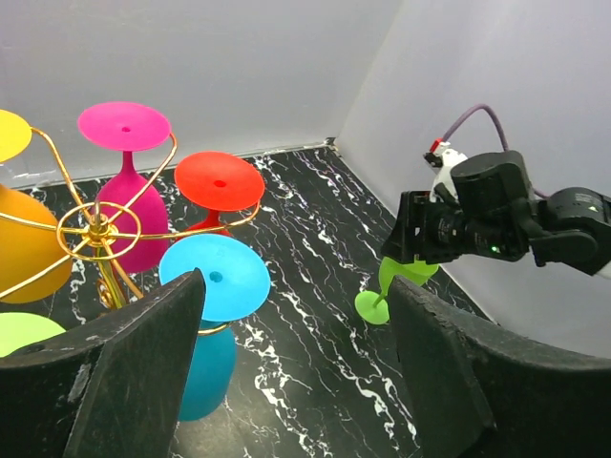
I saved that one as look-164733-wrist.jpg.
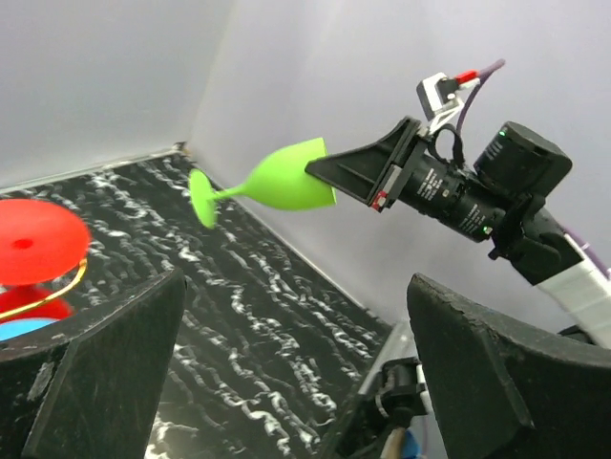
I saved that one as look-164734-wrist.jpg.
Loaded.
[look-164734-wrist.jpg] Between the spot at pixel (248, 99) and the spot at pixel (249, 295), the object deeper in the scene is the spot at pixel (248, 99).
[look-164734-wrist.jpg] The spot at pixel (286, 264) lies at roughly 864 mm from the camera.
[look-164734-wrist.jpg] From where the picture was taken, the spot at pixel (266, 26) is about 809 mm away.
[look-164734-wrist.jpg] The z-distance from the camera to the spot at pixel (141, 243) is 721 mm.
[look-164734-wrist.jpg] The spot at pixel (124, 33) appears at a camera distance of 685 mm.
